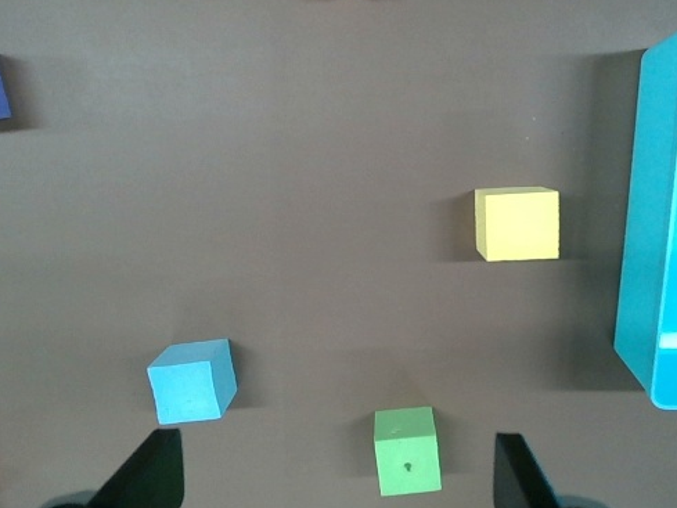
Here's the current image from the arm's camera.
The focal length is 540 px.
* **the blue block seen at (x=191, y=378) distance from viewpoint (centimetres):** 49.9
* **breadth of the blue block seen at (x=191, y=378) (centimetres):** 8.1
